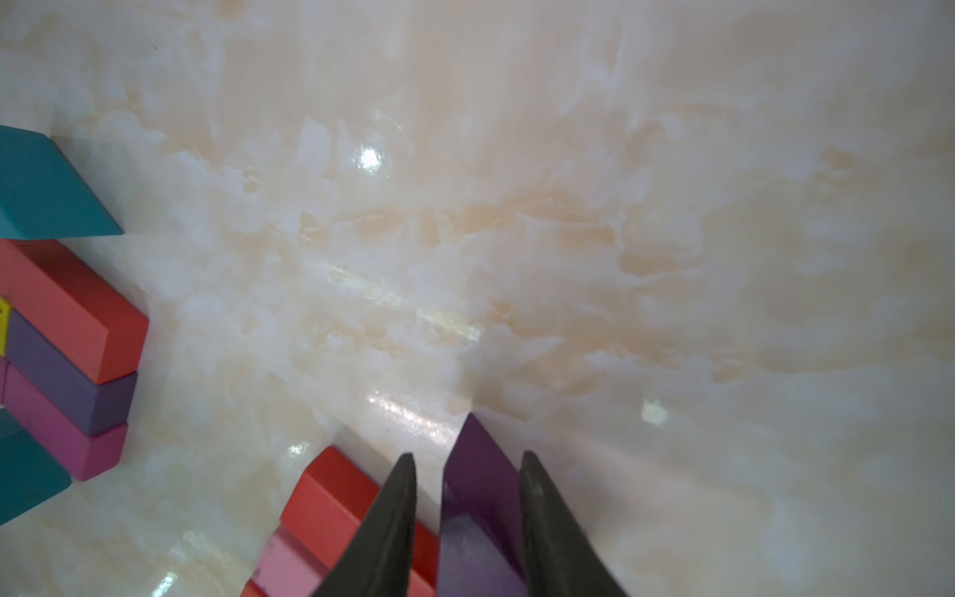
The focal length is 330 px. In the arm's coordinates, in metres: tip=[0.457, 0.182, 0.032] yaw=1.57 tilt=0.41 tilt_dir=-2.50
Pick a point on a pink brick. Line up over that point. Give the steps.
Pink brick: at (87, 456)
Spot straight below the gripper: (468, 476)
Error right in the image: about -0.188 m
Error up in the image: about -0.033 m (as if seen from straight overhead; perspective puts the point's pixel above the landing spot)
Image right, in the arm's axes = (cos(yaw), sin(yaw)) = (cos(1.57), sin(1.57)) = (0.001, 1.000)
Image up, in the arm's axes = (-sin(yaw), cos(yaw)) = (-1.000, 0.001)
Move = error right * image right + error up * image up = -0.188 * (0.001, 1.000) + (-0.033) * (-1.000, 0.001) = (0.033, -0.188) m
Goal = tip + move = (0.457, 0.182) + (0.033, -0.188) = (0.490, -0.006) m
Length of the move = sqrt(0.033^2 + (-0.188)^2) = 0.191 m
Already lined up (within 0.02 m)? 0.191 >= 0.02, so no
